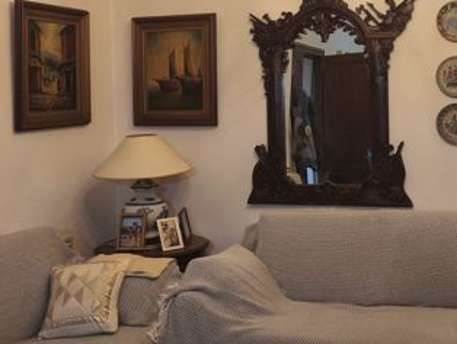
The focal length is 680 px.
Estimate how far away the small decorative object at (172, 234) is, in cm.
344.0
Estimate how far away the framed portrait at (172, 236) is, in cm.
344.0
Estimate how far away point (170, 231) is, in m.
3.43
